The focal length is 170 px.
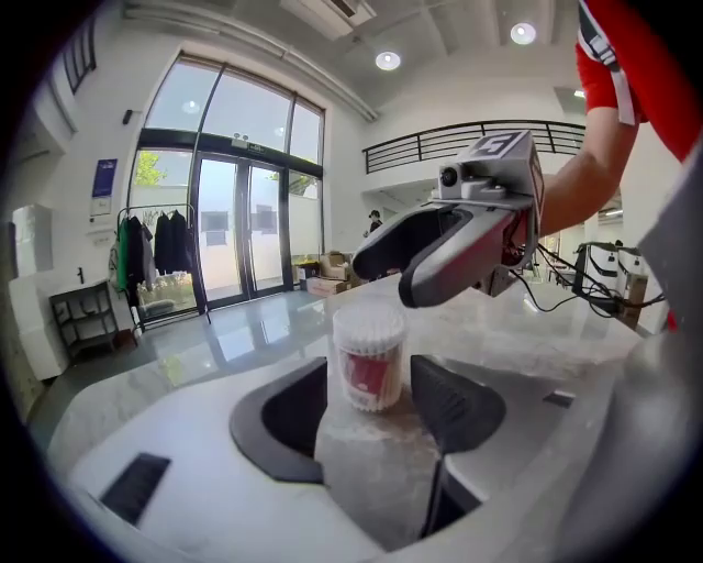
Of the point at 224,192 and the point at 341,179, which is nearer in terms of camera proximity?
the point at 224,192

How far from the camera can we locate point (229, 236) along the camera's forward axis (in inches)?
76.84

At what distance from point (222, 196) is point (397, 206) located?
16.209ft

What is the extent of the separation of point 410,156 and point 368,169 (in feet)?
3.615

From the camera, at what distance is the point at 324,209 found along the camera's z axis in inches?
123.41

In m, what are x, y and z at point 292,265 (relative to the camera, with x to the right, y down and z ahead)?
(-1.191, -0.216, 2.783)

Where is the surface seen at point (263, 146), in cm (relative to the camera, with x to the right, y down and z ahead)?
(-154.2, -207.4, 199.2)

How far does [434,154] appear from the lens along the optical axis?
2.784 metres

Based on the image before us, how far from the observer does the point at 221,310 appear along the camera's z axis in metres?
1.844

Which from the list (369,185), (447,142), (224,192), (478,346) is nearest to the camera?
(478,346)

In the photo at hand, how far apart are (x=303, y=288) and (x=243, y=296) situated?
1.000 m

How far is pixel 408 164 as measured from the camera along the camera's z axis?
302.8cm

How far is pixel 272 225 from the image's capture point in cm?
244.7

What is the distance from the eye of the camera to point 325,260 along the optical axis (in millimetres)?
2887

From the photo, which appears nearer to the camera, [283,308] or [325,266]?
[283,308]

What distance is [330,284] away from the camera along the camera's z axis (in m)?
2.462

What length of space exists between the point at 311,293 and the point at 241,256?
1.234 meters
